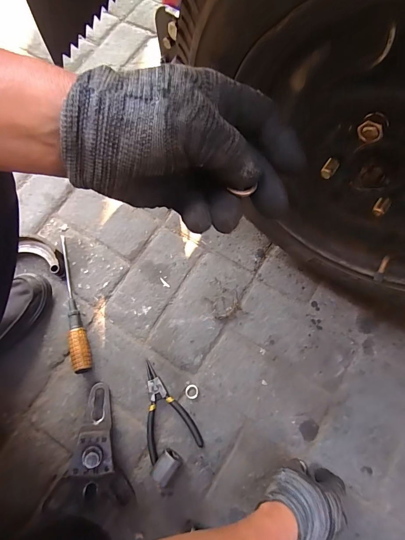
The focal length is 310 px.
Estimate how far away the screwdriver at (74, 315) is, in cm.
54.3
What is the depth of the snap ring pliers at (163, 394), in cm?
48.6
